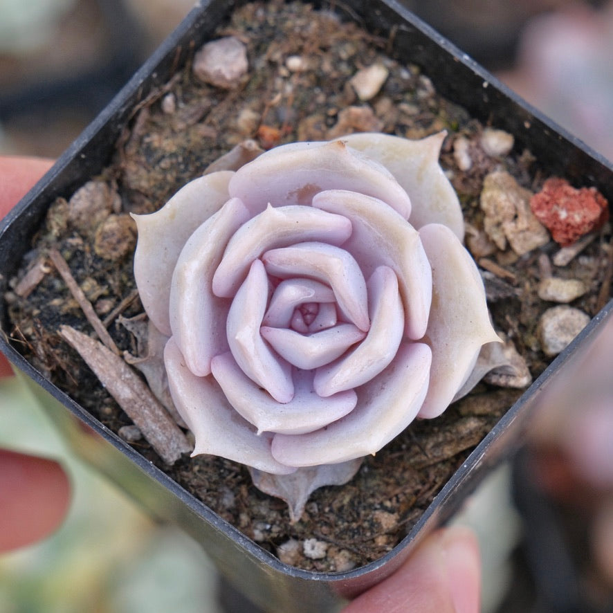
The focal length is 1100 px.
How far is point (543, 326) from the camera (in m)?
0.18
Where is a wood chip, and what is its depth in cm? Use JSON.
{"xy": [130, 395], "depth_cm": 17.4}
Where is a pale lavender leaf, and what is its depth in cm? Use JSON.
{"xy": [452, 316], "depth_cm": 16.0}
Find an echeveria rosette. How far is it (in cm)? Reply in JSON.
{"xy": [314, 304], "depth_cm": 16.2}
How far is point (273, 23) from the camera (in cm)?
19.5
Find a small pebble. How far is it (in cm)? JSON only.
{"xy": [510, 214], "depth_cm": 18.3}
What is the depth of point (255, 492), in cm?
17.7
